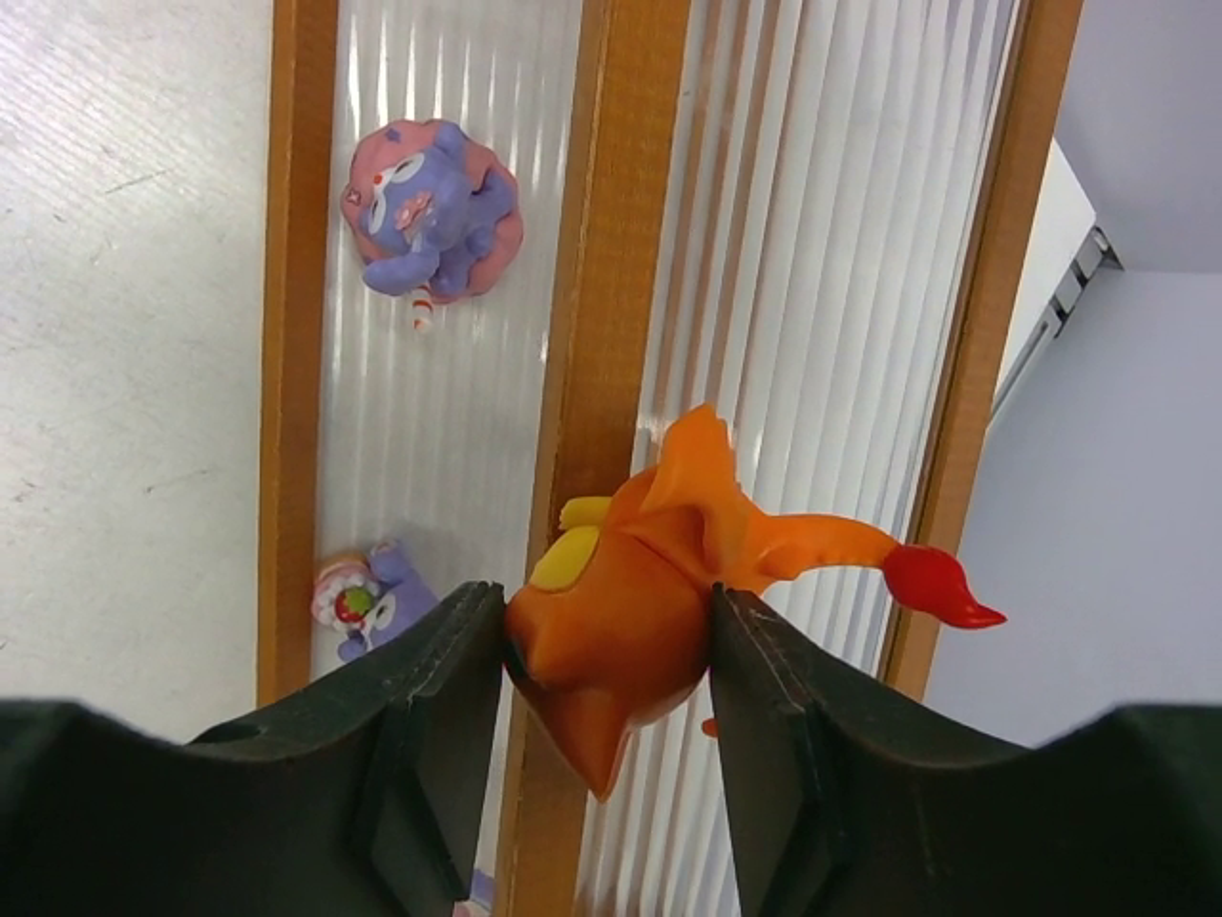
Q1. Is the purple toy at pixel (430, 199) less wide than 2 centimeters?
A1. no

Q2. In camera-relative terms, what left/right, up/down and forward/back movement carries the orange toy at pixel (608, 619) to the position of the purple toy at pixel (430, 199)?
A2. left: 5.1 centimeters, then up: 10.2 centimeters, then forward: 9.1 centimeters

